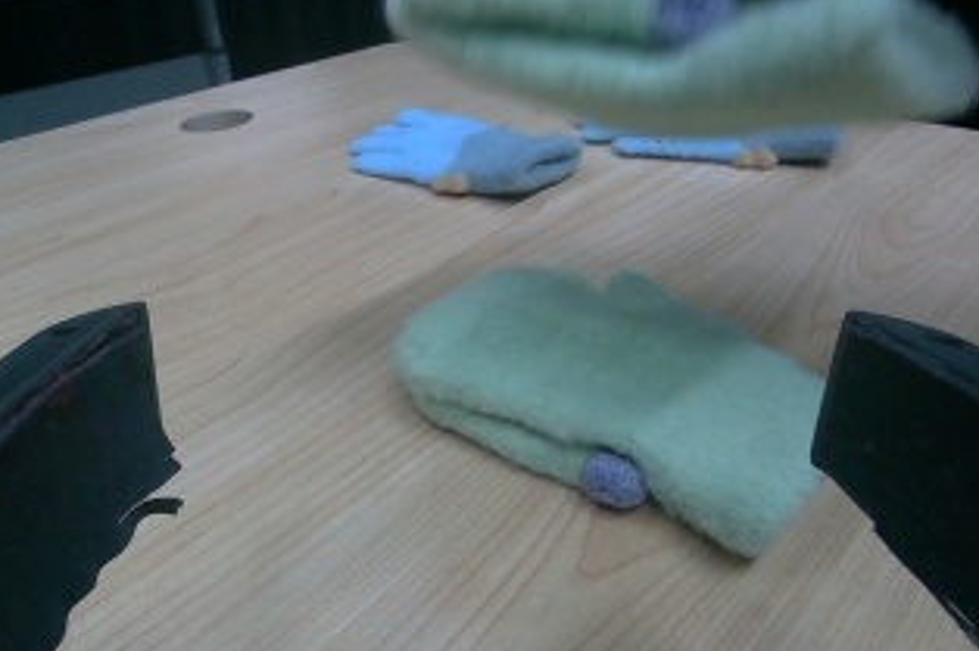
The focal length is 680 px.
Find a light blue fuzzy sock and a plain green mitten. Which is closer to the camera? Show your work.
Light blue fuzzy sock: at (441, 151), depth ≈ 35.5 cm
Plain green mitten: at (572, 372), depth ≈ 18.0 cm
Comparison: 18.0 < 35.5
Answer: plain green mitten
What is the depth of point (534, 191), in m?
0.327
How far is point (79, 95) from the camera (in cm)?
156.6
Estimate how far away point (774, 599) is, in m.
0.142
